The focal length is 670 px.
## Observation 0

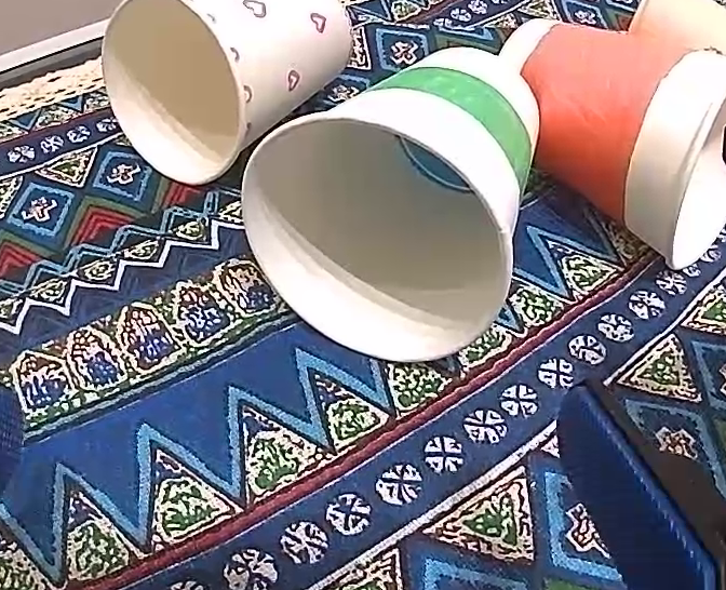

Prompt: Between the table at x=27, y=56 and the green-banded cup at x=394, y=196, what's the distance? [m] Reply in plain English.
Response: Going straight from the table at x=27, y=56 to the green-banded cup at x=394, y=196 covers 0.263 m.

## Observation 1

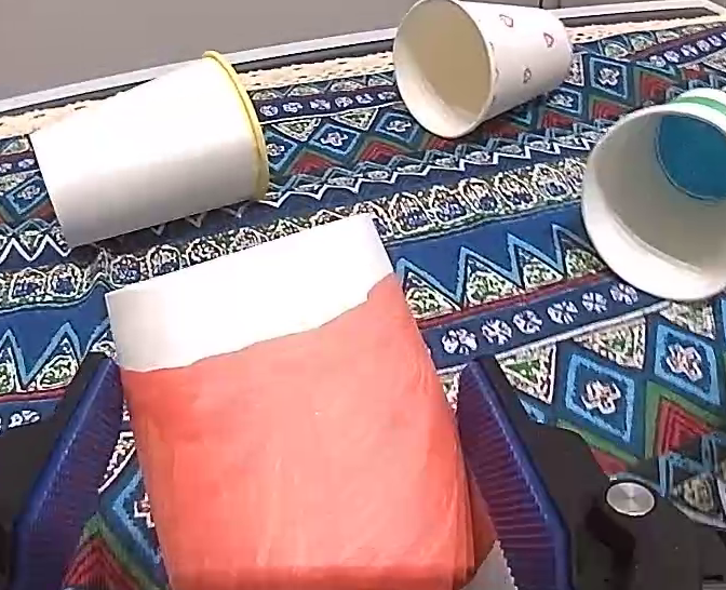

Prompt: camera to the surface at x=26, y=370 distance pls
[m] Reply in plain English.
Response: From the lens, the surface at x=26, y=370 is about 0.229 m away.

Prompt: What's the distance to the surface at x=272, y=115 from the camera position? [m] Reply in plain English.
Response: Along the camera's viewing axis, the surface at x=272, y=115 is 0.378 m out.

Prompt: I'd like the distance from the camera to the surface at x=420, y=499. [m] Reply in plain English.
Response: The estimated depth of the surface at x=420, y=499 from the camera is 0.106 m.

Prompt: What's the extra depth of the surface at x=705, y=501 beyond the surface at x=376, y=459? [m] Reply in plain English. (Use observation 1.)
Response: The range offset of the surface at x=705, y=501 beyond the surface at x=376, y=459 is 0.073 m.

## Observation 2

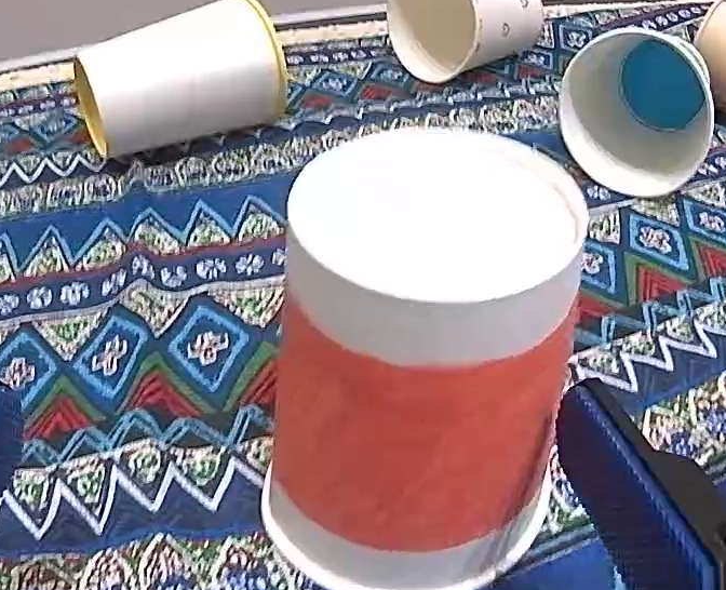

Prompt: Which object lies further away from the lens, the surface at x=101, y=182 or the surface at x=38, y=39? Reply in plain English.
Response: Of the surface at x=101, y=182 and the surface at x=38, y=39, the more remote from the camera is the surface at x=38, y=39.

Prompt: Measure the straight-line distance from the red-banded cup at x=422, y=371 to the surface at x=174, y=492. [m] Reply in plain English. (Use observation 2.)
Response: The 3D distance between the red-banded cup at x=422, y=371 and the surface at x=174, y=492 comes to 0.097 m.

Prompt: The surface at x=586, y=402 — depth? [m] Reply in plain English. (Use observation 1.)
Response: From where the picture was taken, the surface at x=586, y=402 is about 0.212 m away.

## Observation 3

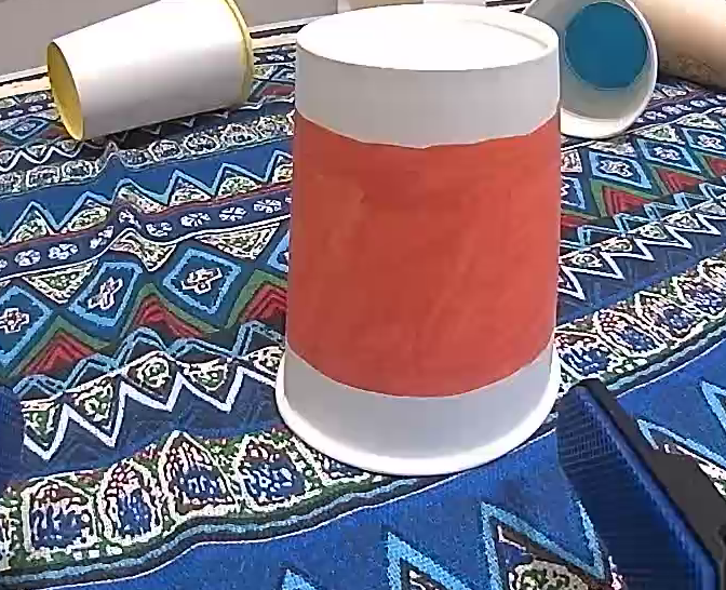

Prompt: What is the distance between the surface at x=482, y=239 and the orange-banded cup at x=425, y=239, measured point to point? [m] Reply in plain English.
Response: distance from the surface at x=482, y=239 to the orange-banded cup at x=425, y=239 is roughly 0.011 m

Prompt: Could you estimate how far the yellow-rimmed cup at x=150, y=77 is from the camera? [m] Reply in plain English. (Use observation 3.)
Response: The image puts the yellow-rimmed cup at x=150, y=77 at a depth of 0.293 m.

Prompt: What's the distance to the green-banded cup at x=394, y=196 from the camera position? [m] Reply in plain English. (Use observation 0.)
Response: The z-distance from the camera to the green-banded cup at x=394, y=196 is 0.204 m.

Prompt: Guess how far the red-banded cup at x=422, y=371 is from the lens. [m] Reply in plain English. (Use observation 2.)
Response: Measured from the camera, the red-banded cup at x=422, y=371 is 0.105 m away.

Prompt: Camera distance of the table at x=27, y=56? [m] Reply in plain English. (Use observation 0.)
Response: The camera sees the table at x=27, y=56 at a depth of 0.333 m.

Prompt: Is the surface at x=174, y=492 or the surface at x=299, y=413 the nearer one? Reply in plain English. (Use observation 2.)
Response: Between the surface at x=299, y=413 and the surface at x=174, y=492, the nearer to the camera turns out to be the surface at x=299, y=413.

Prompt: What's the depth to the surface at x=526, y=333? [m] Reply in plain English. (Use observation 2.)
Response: Along the camera's viewing axis, the surface at x=526, y=333 is 0.104 m out.

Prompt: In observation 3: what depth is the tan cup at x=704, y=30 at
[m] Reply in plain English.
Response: The tan cup at x=704, y=30 sits 0.342 m from the camera.

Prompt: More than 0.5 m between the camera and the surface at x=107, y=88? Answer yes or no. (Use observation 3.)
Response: No.

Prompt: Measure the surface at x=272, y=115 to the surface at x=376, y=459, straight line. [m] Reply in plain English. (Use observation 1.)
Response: The estimated distance from the surface at x=376, y=459 to the surface at x=272, y=115 is 0.309 m.

